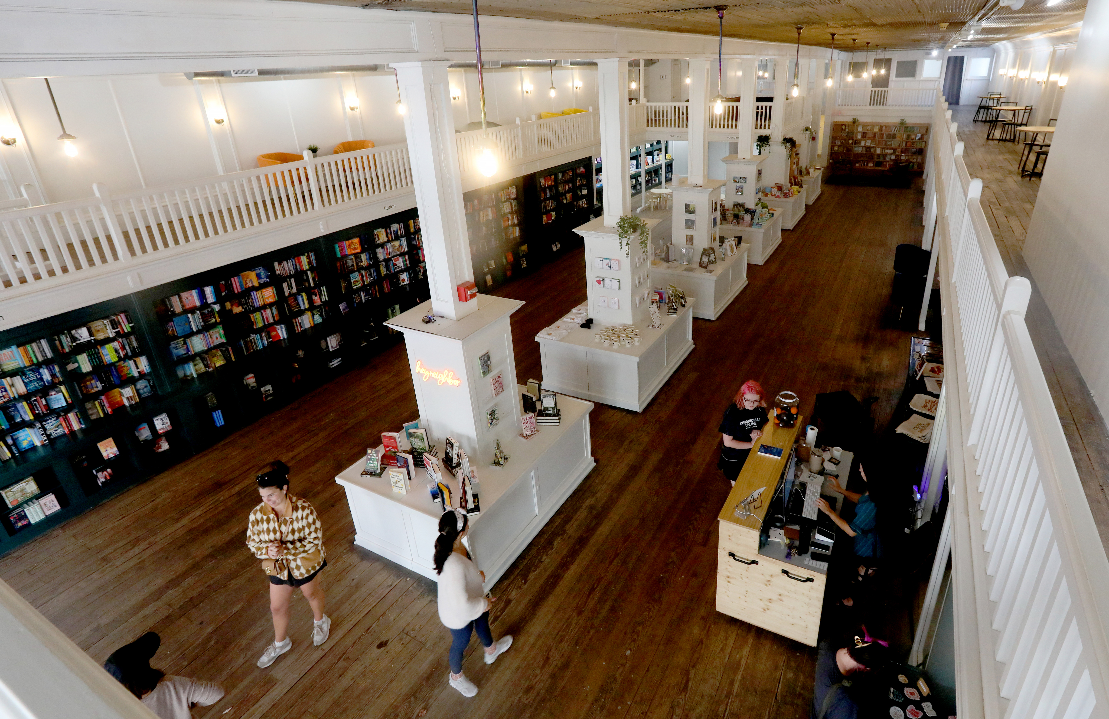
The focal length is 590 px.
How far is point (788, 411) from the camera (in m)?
5.234
